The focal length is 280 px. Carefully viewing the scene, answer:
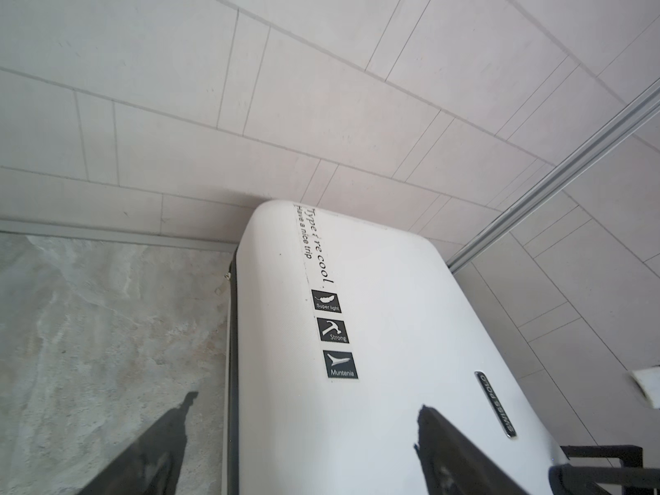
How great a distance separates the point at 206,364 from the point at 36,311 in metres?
0.211

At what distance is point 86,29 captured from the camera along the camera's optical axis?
0.269m

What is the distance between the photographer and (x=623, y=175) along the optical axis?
630 mm

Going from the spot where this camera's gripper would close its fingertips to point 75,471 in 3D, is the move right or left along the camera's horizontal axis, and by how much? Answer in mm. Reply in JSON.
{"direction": "left", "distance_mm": 242}

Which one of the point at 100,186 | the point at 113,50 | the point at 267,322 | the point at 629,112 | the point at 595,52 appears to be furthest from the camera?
the point at 629,112

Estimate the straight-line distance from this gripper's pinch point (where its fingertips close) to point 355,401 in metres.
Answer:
0.115

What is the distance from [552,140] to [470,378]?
0.561m

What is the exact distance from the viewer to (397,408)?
20.4cm

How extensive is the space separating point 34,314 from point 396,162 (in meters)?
0.572

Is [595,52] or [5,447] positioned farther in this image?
[595,52]

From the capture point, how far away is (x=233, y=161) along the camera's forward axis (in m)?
0.422

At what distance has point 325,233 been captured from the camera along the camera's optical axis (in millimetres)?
314

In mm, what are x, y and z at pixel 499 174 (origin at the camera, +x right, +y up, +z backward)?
(363, 145, -647)

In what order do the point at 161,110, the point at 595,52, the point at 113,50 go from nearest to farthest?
the point at 113,50 → the point at 161,110 → the point at 595,52

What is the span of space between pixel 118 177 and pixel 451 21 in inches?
19.39

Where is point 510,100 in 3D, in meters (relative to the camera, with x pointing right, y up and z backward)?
(0.297, 0.226, -0.504)

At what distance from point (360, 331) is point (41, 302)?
0.392 metres

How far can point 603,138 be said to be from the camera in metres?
0.636

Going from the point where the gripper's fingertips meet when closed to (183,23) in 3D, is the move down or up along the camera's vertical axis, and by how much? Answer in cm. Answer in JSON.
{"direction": "up", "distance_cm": 27.9}

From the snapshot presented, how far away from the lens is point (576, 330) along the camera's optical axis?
25.89 inches

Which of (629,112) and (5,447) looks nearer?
(5,447)

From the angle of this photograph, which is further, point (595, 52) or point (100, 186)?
point (595, 52)

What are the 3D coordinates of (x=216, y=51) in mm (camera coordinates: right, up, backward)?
(-132, 211, -318)

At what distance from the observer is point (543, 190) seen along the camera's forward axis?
27.91 inches

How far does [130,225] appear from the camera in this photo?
43.1 cm

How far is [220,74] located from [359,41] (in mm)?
177

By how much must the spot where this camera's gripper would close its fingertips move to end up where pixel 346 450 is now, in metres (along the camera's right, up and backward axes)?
(0.020, -0.066, -0.082)
